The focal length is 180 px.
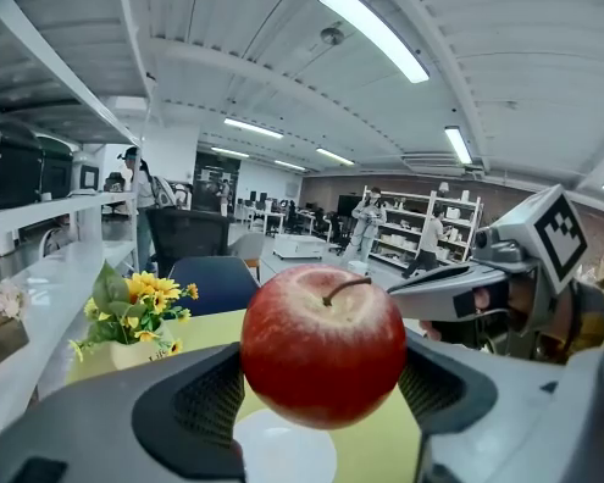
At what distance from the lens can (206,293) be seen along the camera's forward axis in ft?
2.15

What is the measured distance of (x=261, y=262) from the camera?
3.12m

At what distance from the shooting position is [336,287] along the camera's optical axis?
0.07m

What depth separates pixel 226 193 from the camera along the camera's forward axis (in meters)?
5.42

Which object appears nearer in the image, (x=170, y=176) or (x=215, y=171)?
(x=170, y=176)

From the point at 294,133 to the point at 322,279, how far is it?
4.93m

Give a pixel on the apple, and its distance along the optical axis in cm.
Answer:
[325, 347], 5.2 cm

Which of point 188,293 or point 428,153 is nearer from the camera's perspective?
point 188,293

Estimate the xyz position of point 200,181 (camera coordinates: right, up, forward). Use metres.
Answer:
(-3.105, 1.863, 5.243)

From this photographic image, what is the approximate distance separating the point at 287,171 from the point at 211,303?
543.2cm

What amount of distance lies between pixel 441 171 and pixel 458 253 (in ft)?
6.18

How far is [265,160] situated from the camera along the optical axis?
5.33 metres

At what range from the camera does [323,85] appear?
226.2 centimetres

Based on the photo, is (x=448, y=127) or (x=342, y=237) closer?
(x=448, y=127)

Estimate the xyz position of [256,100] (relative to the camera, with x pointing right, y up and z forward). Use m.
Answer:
(-0.858, 2.577, 2.929)

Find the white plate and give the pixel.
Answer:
(283, 467)

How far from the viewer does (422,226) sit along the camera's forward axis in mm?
3605

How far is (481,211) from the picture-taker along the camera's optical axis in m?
2.74

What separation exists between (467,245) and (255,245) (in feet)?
12.44
